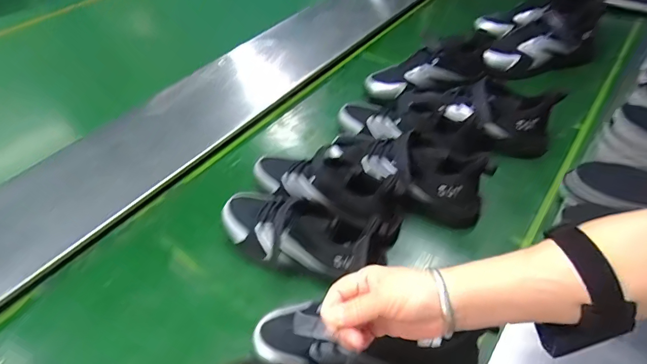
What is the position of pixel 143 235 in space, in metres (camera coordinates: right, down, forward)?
(-0.288, 0.086, 0.631)

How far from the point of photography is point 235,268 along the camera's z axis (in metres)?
0.581

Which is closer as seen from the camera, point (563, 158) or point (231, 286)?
point (231, 286)

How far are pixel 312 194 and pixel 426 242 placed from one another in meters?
0.185

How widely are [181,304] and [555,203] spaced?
0.600m

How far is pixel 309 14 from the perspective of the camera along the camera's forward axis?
105.5 centimetres

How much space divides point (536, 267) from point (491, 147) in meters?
0.433

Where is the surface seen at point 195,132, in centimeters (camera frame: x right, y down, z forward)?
(-24.8, -9.6, 76.4)

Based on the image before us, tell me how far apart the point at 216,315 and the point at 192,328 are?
34mm

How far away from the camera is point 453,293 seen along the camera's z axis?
1.020 ft

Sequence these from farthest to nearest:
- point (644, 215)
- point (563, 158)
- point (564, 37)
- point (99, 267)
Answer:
1. point (564, 37)
2. point (563, 158)
3. point (99, 267)
4. point (644, 215)

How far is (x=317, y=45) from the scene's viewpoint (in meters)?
1.124

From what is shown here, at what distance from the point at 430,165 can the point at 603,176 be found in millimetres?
262

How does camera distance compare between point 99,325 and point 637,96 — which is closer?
point 99,325

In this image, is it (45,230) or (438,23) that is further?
(438,23)

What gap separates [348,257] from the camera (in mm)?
511

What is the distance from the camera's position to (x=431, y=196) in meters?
0.593

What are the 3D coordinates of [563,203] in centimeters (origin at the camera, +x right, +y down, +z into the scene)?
(37.1, 3.3, 60.9)

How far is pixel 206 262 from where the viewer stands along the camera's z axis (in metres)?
0.596

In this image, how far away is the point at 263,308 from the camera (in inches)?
21.08

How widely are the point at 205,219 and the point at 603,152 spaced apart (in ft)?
2.154

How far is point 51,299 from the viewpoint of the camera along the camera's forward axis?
1.849 feet

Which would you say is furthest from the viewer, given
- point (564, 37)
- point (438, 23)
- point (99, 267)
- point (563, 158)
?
point (438, 23)
